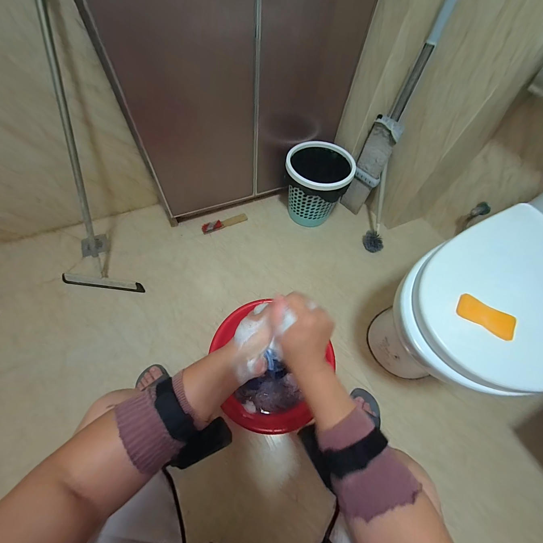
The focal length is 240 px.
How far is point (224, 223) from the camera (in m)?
1.09
